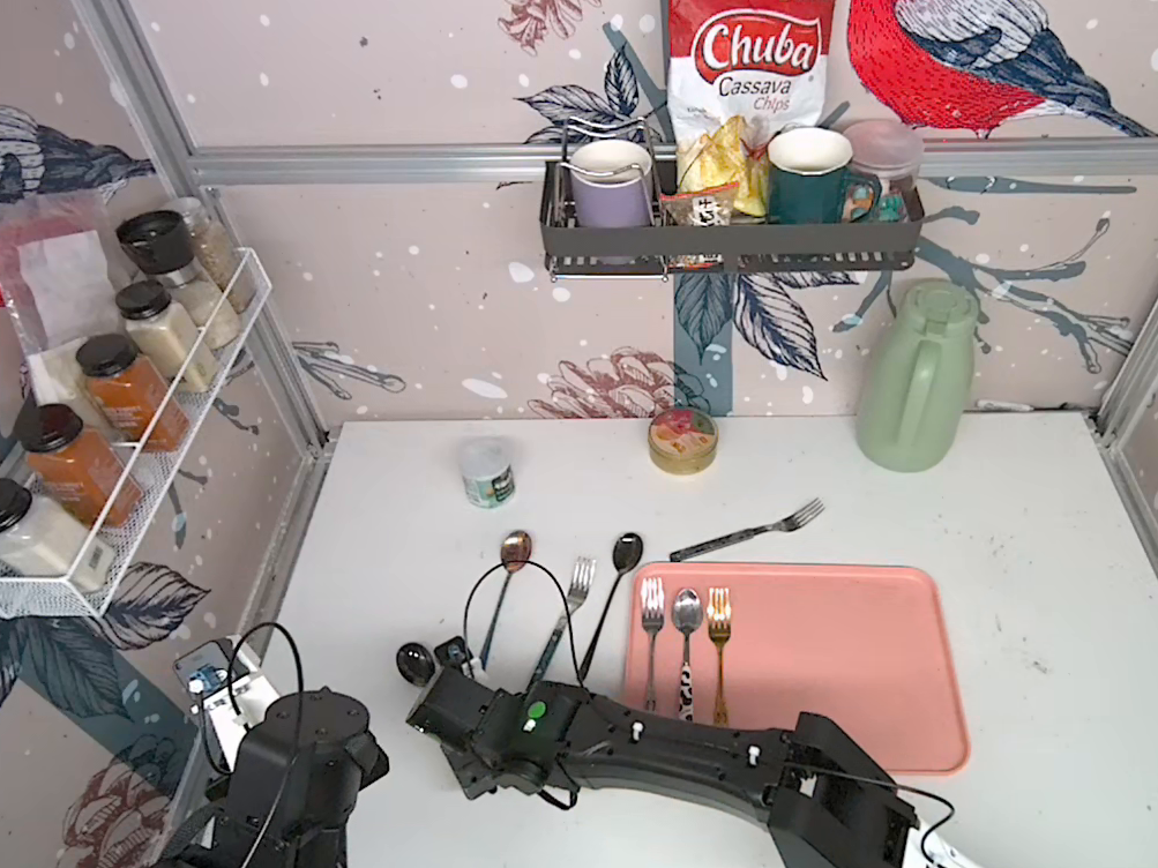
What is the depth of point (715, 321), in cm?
117.8
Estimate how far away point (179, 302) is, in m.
0.797
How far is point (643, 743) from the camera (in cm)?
63.9
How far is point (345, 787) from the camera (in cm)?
48.0
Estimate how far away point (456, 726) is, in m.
0.718
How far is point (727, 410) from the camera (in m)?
1.259
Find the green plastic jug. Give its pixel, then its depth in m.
(911, 403), 1.028 m
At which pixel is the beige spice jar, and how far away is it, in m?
(157, 330), 0.768 m
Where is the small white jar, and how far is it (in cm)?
(486, 464), 111.1 cm
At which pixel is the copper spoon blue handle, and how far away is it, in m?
(515, 550), 1.082 m
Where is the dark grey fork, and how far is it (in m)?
(799, 518), 1.123 m
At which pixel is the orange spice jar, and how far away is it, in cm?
(89, 477), 67.5 cm
